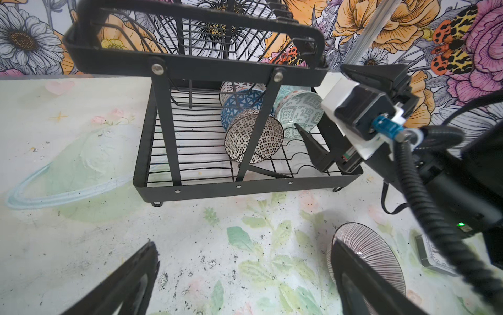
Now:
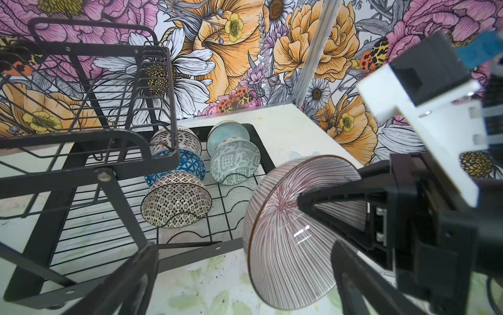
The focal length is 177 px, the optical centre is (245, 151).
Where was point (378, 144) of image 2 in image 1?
[430, 125]
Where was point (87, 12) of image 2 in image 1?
out of view
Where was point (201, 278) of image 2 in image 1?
[267, 208]
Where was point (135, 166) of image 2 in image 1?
[301, 71]
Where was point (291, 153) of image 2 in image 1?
hidden
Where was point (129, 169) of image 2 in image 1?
[296, 74]
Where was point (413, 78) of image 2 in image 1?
moved
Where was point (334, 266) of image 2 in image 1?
on the gripper
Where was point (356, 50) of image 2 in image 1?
[433, 18]
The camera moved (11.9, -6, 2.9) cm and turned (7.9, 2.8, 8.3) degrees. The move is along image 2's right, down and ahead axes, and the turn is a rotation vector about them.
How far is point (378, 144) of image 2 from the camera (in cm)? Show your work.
Same point in image 1: (430, 125)
Lens distortion: small
Corrected for the turn = (430, 125) rotated by (-7.9, -2.8, -8.3) degrees = (406, 126)
Parallax in x = 406 - 378 = 28 px
Pixels from centre = 406 - 245 = 161 px
Depth = (focal length · move right - pixels from centre · move ahead) / parallax = (177 · 11.9 - 161 · 2.9) / 28 = (2106.3 - 466.9) / 28 = 1639.4 / 28 = 58.6 cm
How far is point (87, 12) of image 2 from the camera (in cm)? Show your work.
Same point in image 1: out of view, so can't triangulate
Depth by eye ≈ 35.8 cm
